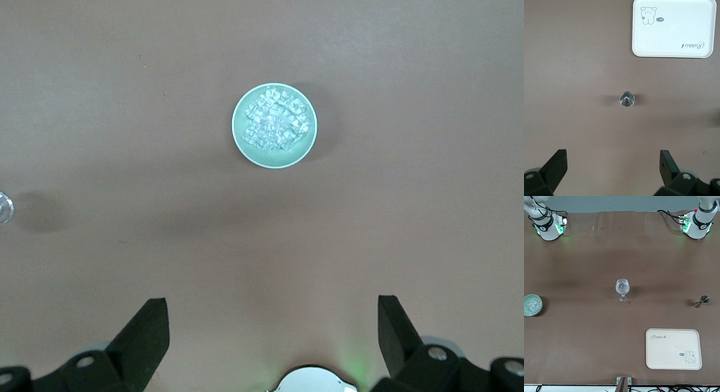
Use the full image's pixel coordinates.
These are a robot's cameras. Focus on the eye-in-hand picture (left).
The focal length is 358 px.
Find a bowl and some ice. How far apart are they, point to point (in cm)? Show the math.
Bowl: pixel (242, 141), depth ≈ 58.3 cm
Ice: pixel (273, 122), depth ≈ 58.4 cm
Gap in the image plane ≈ 5.9 cm
Depth gap = 58.4 - 58.3 = 0.1 cm
Distance = √(gap in the image plane² + depth gap²) = √(5.9² + 0.1²) = 5.9 cm
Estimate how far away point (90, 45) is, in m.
0.59
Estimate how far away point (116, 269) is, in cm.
69.2
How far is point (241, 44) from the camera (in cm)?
58.3
